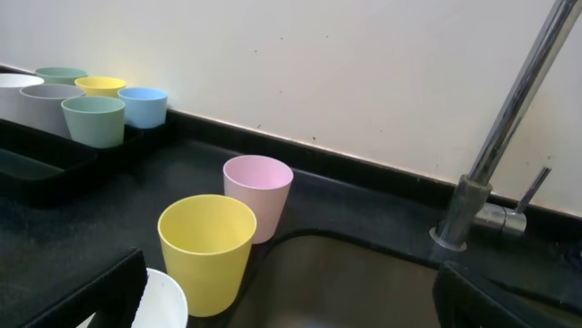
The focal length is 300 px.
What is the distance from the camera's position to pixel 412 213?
455 millimetres

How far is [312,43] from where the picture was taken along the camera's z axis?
451mm

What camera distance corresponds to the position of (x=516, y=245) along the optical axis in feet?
1.391

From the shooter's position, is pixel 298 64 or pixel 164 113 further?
pixel 164 113

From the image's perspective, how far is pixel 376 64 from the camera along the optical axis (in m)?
0.439

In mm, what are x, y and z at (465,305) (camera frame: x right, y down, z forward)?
(48, 38, 81)

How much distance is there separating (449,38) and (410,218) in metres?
0.258

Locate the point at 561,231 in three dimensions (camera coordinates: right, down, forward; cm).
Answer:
(41.3, 9.8, 44.9)

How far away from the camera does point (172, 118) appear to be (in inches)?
21.16

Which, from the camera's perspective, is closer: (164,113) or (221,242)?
(221,242)

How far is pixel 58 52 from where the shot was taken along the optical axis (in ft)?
1.871

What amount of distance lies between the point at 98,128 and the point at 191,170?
0.137 meters

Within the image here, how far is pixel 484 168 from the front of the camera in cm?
35.3

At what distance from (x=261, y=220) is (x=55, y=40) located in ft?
1.848

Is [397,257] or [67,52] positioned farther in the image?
[67,52]

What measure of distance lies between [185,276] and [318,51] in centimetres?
36.5

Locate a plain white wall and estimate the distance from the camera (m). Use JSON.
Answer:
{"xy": [365, 63], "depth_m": 0.443}

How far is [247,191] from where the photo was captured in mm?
306
